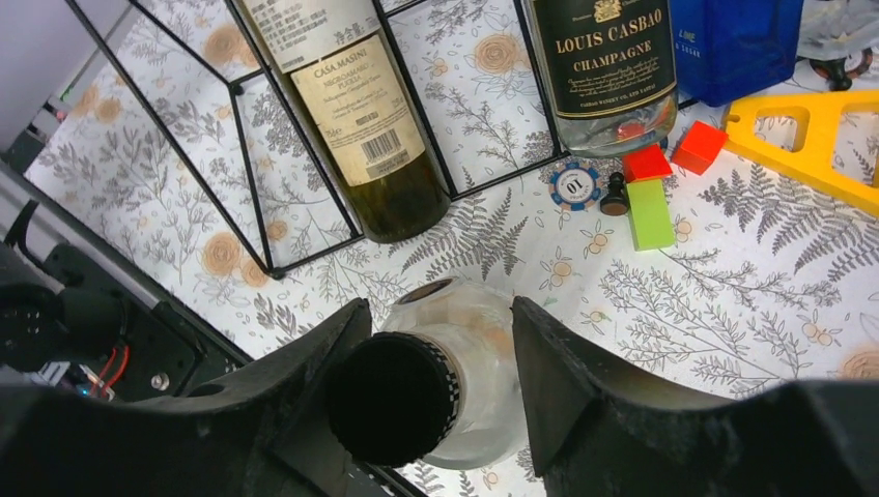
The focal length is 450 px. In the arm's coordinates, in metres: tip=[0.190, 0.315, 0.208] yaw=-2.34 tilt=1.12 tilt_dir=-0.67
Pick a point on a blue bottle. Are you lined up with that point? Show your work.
Blue bottle: at (737, 35)
Where the gripper would land, going straight down: (497, 338)
Offset right in the picture ≈ 0.171 m
Offset up in the picture ≈ 0.192 m
Picture right, in the arm's axes = (cos(yaw), sin(yaw)) = (cos(-2.34), sin(-2.34)) = (-0.696, -0.718)
Picture up, in the arm's axes = (-sin(yaw), cos(yaw)) = (0.718, -0.696)
Move = offset right × picture right + offset up × picture up = 0.171 × (-0.696, -0.718) + 0.192 × (0.718, -0.696) = (0.019, -0.256) m
Goal = tip + move = (0.190, 0.315) + (0.019, -0.256) = (0.209, 0.059) m
Length of the move = √(0.019² + (-0.256)²) = 0.257 m
Lined up (within 0.02 m)? 0.257 ≥ 0.02, so no
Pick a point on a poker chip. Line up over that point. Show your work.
Poker chip: at (575, 192)
Where the gripper would land, going straight down: (497, 338)
Offset right in the picture ≈ 0.065 m
Offset up in the picture ≈ 0.112 m
Picture right, in the arm's axes = (cos(yaw), sin(yaw)) = (cos(-2.34), sin(-2.34)) = (-0.696, -0.718)
Picture up, in the arm's axes = (-sin(yaw), cos(yaw)) = (0.718, -0.696)
Move = offset right × picture right + offset up × picture up = 0.065 × (-0.696, -0.718) + 0.112 × (0.718, -0.696) = (0.035, -0.125) m
Goal = tip + move = (0.190, 0.315) + (0.035, -0.125) = (0.225, 0.190) m
Length of the move = √(0.035² + (-0.125)²) = 0.130 m
Lined up before moving (within 0.02 m)? 0.130 ≥ 0.02, so no
